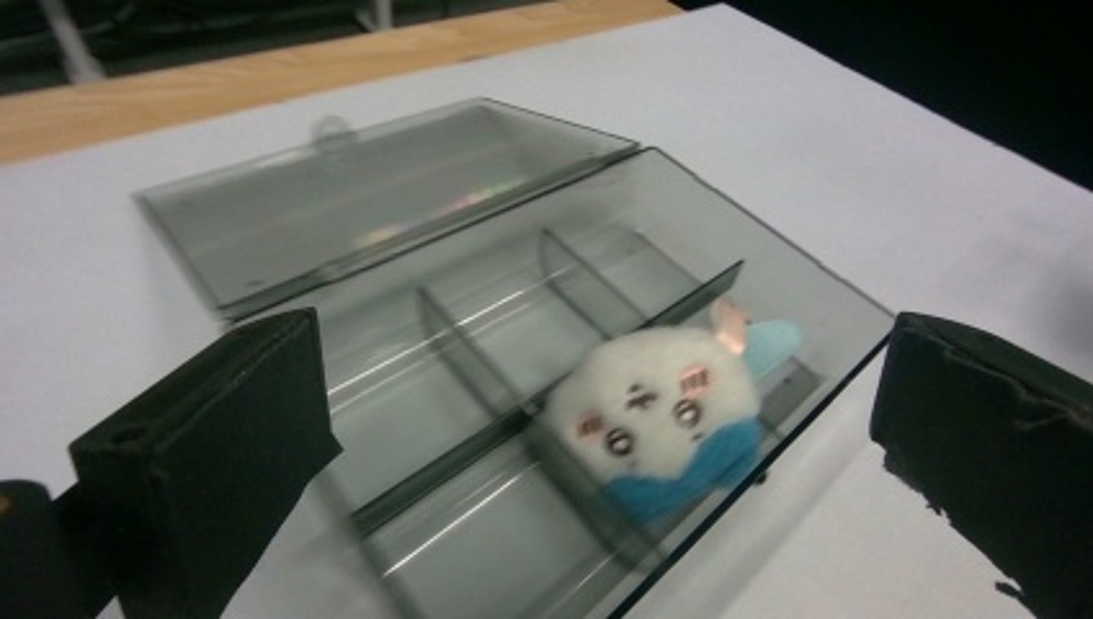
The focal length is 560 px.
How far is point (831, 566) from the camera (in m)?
0.179
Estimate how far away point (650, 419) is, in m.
0.159
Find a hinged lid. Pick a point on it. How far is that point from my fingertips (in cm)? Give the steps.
Where the fingertips would meet: at (594, 347), depth ≈ 11.4 cm
Hinged lid: at (375, 194), depth ≈ 26.3 cm
Forward = object depth - fingertip depth = 26.3 - 11.4 = 14.9 cm
Right of the fingertips ≈ -9.0 cm
Down from the fingertips ≈ -6.2 cm
Distance = √(forward² + right² + down²) = √(14.9² + (-9.0)² + (-6.2)²) = 18.5 cm
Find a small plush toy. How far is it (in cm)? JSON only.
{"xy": [663, 416], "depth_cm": 15.9}
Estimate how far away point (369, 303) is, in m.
0.188
